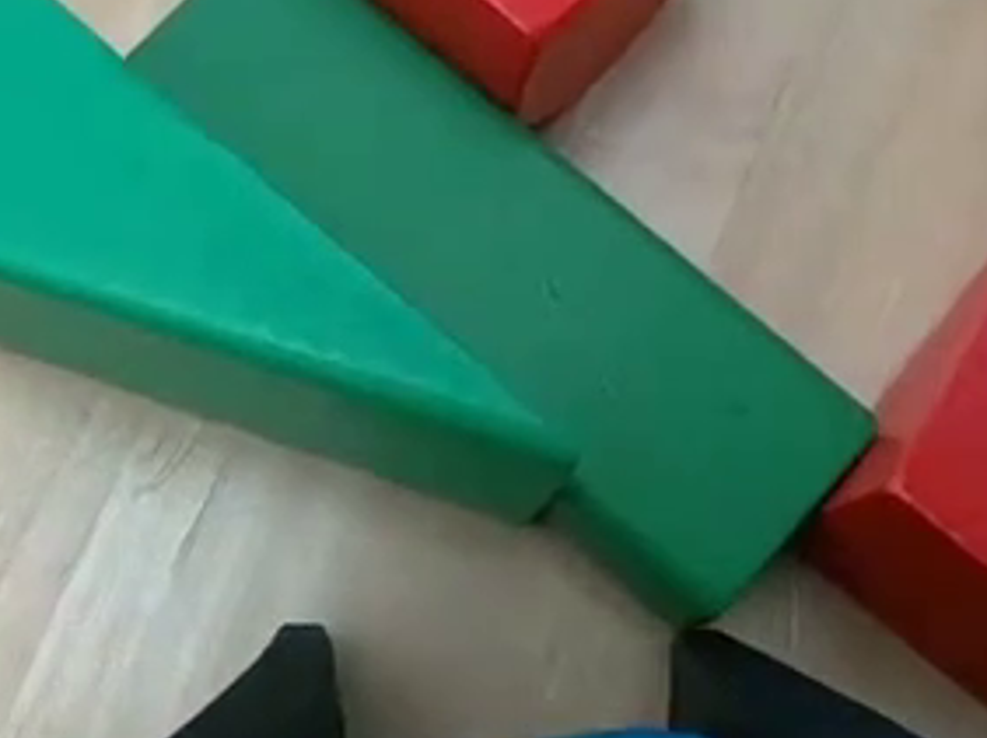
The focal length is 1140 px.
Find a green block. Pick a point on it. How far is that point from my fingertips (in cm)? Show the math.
Where the fingertips would meet: pixel (488, 698), depth ≈ 11.0 cm
Green block: pixel (712, 424), depth ≈ 9.6 cm
Ahead = object depth − fingertip depth = 9.6 − 11.0 = -1.4 cm
Right of the fingertips ≈ 1.8 cm
Down from the fingertips ≈ -2.5 cm
Distance = √(ahead² + right² + down²) = √((-1.4)² + 1.8² + (-2.5)²) = 3.4 cm
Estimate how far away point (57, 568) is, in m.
0.11
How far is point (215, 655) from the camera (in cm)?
10.7
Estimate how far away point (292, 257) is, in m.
0.09
